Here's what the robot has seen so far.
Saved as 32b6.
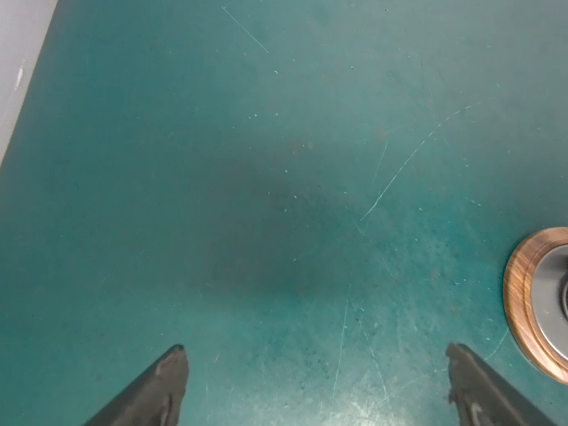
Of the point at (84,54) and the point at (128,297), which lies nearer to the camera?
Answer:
point at (128,297)
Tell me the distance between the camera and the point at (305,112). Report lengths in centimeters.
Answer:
19.5
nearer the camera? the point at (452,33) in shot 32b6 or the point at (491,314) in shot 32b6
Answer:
point at (491,314) in shot 32b6
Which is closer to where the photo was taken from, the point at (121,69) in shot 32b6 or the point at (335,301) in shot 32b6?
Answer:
point at (335,301) in shot 32b6
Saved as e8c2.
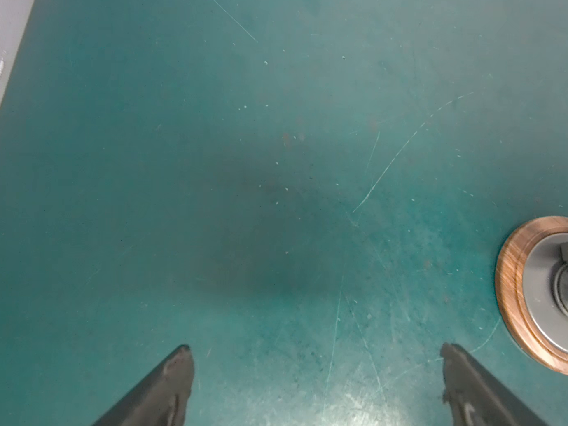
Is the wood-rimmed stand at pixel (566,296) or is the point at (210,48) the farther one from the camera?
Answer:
point at (210,48)
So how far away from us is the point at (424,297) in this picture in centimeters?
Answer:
16.5
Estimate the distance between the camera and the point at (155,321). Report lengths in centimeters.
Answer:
16.9
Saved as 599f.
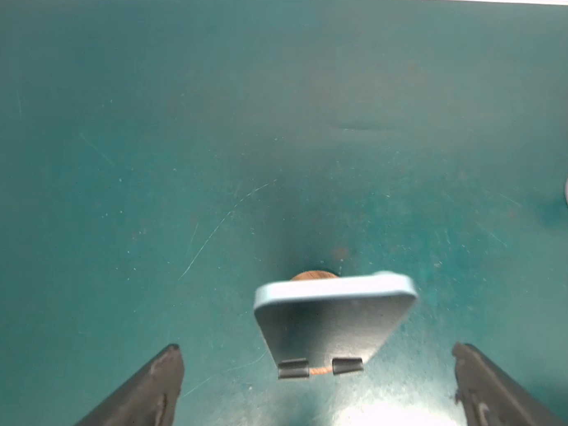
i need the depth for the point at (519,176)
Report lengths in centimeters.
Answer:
28.0
